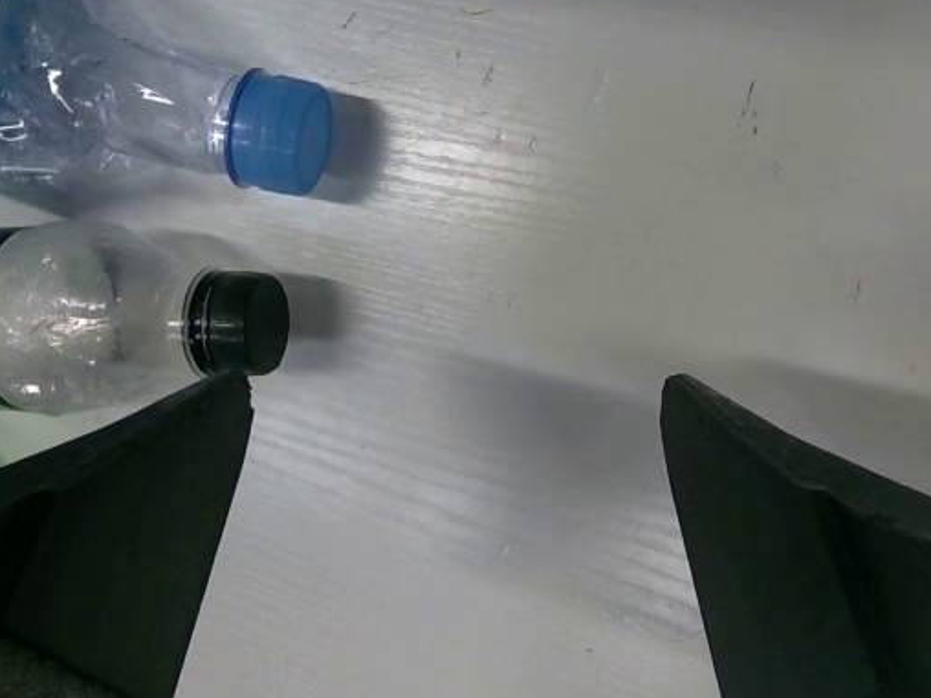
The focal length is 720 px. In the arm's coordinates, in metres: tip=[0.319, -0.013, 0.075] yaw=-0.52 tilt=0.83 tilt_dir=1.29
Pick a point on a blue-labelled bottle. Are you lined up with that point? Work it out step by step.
Blue-labelled bottle: at (10, 87)
Where the gripper would land, going straight down: (515, 348)
Gap right in the image ≈ -0.134 m
Gap up in the image ≈ 0.072 m
Image right, in the arm's axes = (cos(yaw), sin(yaw)) = (cos(-0.52), sin(-0.52)) = (0.868, -0.497)
Image up, in the arm's axes = (-sin(yaw), cos(yaw)) = (0.497, 0.868)
Move = gap right × image right + gap up × image up = -0.134 × (0.868, -0.497) + 0.072 × (0.497, 0.868) = (-0.081, 0.129) m
Target = tip + move = (0.319, -0.013) + (-0.081, 0.129) = (0.238, 0.116) m
Distance to move = √((-0.081)² + 0.129²) = 0.152 m
Lined up (within 0.02 m)? 0.152 ≥ 0.02, so no
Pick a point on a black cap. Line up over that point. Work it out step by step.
Black cap: at (237, 310)
Where the gripper would land, going straight down: (515, 348)
Gap right in the image ≈ -0.069 m
Gap up in the image ≈ 0.011 m
Image right, in the arm's axes = (cos(yaw), sin(yaw)) = (cos(-0.52), sin(-0.52)) = (0.868, -0.497)
Image up, in the arm's axes = (-sin(yaw), cos(yaw)) = (0.497, 0.868)
Move = gap right × image right + gap up × image up = -0.069 × (0.868, -0.497) + 0.011 × (0.497, 0.868) = (-0.054, 0.044) m
Target = tip + move = (0.319, -0.013) + (-0.054, 0.044) = (0.265, 0.031) m
Distance to move = √((-0.054)² + 0.044²) = 0.070 m
Lined up before the move (within 0.02 m)? 0.070 ≥ 0.02, so no
